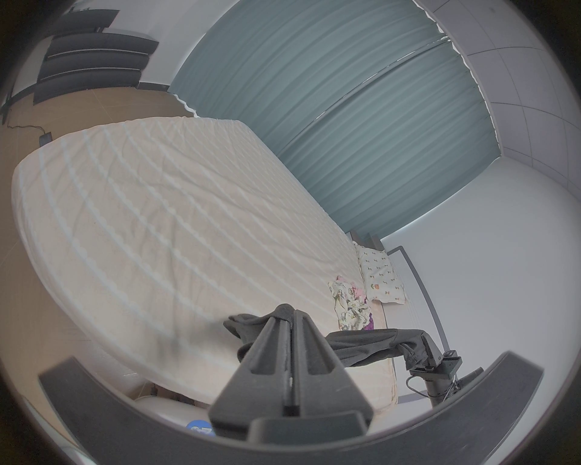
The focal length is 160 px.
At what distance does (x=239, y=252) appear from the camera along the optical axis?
1.516ft

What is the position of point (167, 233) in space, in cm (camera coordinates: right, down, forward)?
(-29.2, 0.3, 31.7)

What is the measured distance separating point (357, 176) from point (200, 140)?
1.508m

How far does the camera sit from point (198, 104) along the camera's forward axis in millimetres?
1347

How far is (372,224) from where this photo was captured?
186.5cm

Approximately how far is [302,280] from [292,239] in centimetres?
20.0

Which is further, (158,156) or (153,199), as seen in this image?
(158,156)

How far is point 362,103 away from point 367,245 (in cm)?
162.5

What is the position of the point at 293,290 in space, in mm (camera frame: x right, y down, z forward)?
(11, 212, 552)

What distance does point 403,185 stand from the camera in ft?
4.949

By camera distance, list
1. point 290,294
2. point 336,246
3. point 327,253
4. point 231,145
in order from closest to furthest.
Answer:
1. point 290,294
2. point 231,145
3. point 327,253
4. point 336,246

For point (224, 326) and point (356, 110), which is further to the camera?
point (356, 110)

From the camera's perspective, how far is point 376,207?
1724 millimetres

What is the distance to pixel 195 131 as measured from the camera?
0.590 meters

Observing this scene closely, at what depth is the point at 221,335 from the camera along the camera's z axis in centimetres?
29.0

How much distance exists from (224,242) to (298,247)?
0.387 metres

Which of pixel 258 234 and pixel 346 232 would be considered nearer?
pixel 258 234

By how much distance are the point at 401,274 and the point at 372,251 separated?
394 mm

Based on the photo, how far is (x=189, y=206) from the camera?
39.9 centimetres

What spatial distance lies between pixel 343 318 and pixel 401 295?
89.3 cm

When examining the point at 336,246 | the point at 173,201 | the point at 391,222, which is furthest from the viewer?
the point at 391,222

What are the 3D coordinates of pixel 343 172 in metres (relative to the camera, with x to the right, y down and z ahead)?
(0.577, -0.641, 1.575)

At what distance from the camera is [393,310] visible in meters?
1.164
